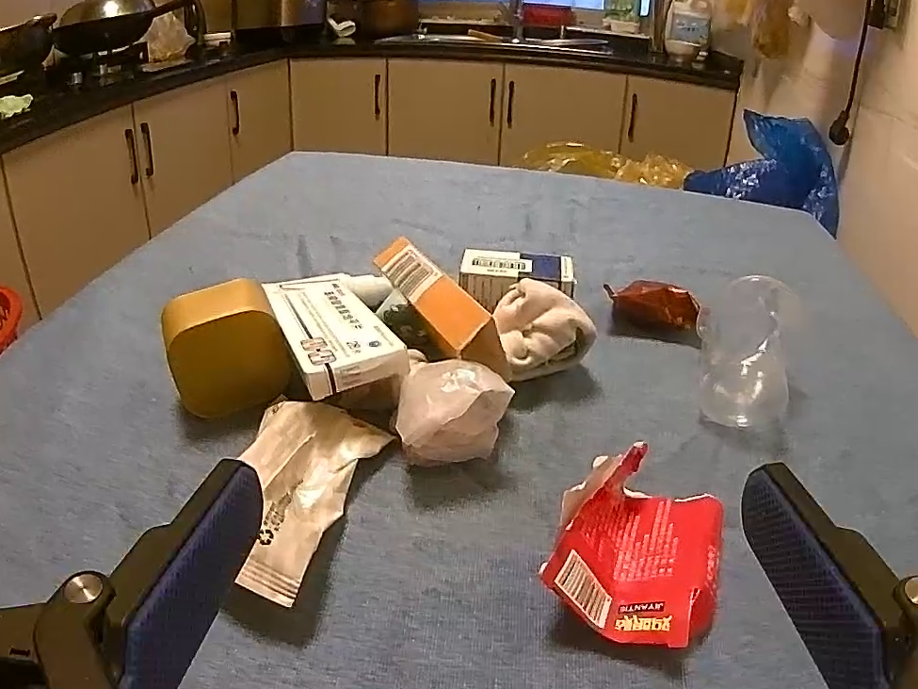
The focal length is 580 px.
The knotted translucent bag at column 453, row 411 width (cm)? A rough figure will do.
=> 5 cm
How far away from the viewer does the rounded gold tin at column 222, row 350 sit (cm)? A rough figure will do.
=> 27 cm
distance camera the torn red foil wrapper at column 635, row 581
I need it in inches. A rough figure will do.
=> 8 in
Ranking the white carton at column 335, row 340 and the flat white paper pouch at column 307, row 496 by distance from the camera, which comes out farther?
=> the white carton
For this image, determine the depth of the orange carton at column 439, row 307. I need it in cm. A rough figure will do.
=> 29 cm
